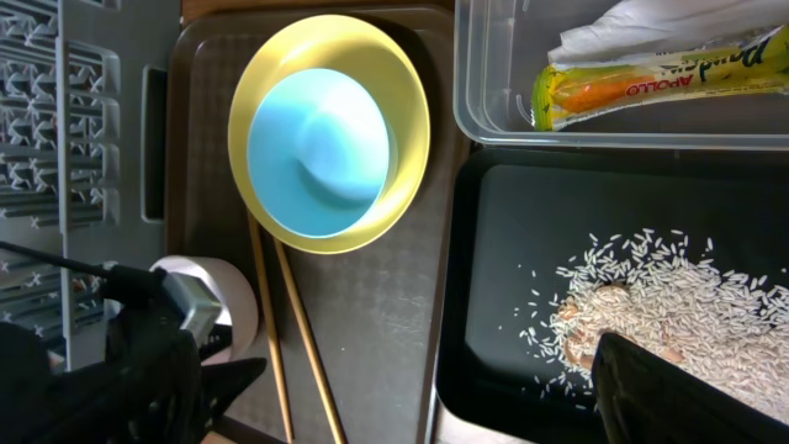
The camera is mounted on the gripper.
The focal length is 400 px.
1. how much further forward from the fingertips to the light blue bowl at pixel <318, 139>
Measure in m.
Projected onto the approach axis, the distance from the fingertips to the light blue bowl at pixel <318, 139> comes to 0.260 metres.
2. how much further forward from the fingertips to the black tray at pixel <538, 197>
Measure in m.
Projected onto the approach axis, the distance from the fingertips to the black tray at pixel <538, 197> comes to 0.186 metres.
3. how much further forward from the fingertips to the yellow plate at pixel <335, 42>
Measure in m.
Projected onto the approach axis, the distance from the fingertips to the yellow plate at pixel <335, 42> comes to 0.273 metres.
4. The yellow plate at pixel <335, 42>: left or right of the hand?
To center on the yellow plate at pixel <335, 42>, the arm must translate left.
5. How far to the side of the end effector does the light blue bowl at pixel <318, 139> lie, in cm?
The TCP must translate sideways to align with the light blue bowl at pixel <318, 139>, by 6.2 centimetres to the left.
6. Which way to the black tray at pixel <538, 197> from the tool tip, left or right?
From the hand's current position, the black tray at pixel <538, 197> is to the right.
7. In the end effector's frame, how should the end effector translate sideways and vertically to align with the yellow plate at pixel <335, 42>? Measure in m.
In the gripper's frame, pointing the fingers straight at the yellow plate at pixel <335, 42> calls for a shift of 0.045 metres to the left and 0.068 metres up.
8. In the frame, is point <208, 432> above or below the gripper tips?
Point <208, 432> appears below the gripper tips in the frame.
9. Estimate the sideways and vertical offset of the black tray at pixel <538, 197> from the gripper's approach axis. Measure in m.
To line the gripper up with the black tray at pixel <538, 197> in its own frame, it should move 0.100 metres to the right and 0.029 metres down.
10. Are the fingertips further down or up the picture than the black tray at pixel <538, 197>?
In the picture, the fingertips appear further down.
